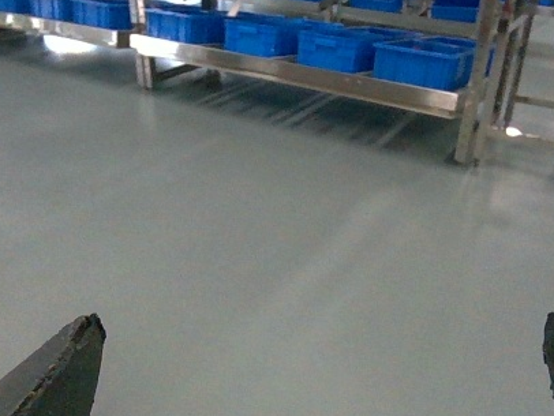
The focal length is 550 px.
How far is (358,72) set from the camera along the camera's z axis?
8.279 ft

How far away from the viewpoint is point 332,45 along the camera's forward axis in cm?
252.2

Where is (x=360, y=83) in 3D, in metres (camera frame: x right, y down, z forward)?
(0.376, -0.555, 2.467)

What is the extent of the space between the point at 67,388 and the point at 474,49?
2.613m

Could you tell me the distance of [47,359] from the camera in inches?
3.27

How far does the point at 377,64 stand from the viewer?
2.402 m

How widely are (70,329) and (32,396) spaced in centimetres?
1.6

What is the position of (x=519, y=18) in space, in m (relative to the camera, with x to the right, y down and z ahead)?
(1.025, -0.804, 2.334)

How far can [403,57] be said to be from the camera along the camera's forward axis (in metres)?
2.333

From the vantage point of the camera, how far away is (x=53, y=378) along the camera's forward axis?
8.0cm

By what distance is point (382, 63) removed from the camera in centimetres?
238.8

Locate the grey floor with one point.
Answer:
(288, 246)

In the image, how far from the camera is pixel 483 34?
2.213 metres
